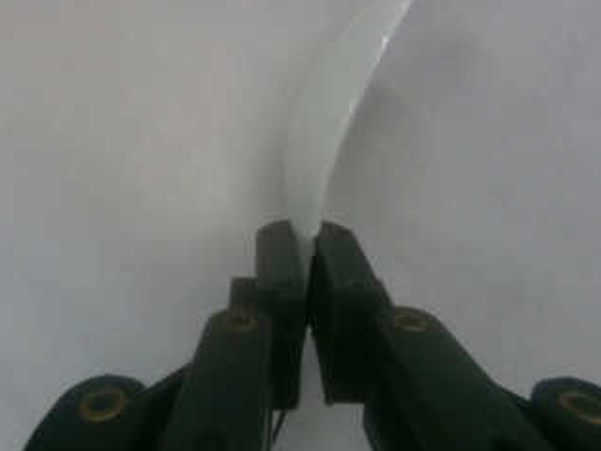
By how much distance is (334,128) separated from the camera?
0.102 m

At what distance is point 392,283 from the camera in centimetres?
12.9

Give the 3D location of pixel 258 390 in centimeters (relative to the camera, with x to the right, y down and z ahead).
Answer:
(-0.6, 2.2, 5.4)

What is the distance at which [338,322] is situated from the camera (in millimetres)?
74

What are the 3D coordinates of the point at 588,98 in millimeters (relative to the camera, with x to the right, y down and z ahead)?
(86, -38, 132)

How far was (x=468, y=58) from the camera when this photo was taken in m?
0.132

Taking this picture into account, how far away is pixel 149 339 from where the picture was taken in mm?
127

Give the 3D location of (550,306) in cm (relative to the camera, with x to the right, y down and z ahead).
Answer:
(7.3, 2.4, 12.9)

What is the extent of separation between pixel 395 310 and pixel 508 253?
72 mm

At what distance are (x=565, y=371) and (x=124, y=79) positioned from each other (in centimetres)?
16.2

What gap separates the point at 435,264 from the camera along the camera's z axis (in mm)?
129

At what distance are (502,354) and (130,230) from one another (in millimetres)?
120

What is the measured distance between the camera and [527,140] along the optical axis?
0.131m

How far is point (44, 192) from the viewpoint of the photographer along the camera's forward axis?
0.128 meters

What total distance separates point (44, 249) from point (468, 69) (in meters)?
0.145

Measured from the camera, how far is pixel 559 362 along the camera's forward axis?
0.128 metres

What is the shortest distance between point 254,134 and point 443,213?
6.3 centimetres

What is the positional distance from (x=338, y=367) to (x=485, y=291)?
0.073m
